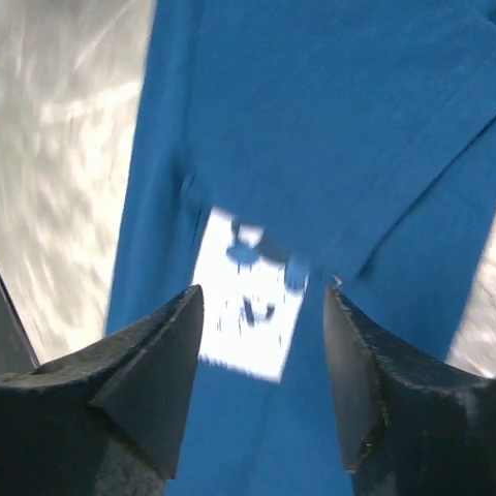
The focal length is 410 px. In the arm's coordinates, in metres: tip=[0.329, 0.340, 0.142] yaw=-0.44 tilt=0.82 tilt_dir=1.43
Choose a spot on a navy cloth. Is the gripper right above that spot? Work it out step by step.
Navy cloth: pixel (354, 126)
Going straight down, the gripper lands at: (327, 256)
Error right in the picture ≈ 0.018 m
Error up in the picture ≈ 0.080 m
Picture right, in the arm's axes = (cos(yaw), sin(yaw)) = (cos(-0.44), sin(-0.44)) = (0.905, -0.426)
Picture up, in the arm's axes = (-sin(yaw), cos(yaw)) = (0.426, 0.905)
Move = error right × picture right + error up × picture up = 0.018 × (0.905, -0.426) + 0.080 × (0.426, 0.905) = (0.050, 0.065) m
New position = tip + move = (0.329, 0.340) + (0.050, 0.065) = (0.379, 0.405) m
Length of the move = √(0.050² + 0.065²) = 0.082 m
Lined up (within 0.02 m)? 0.082 ≥ 0.02, so no
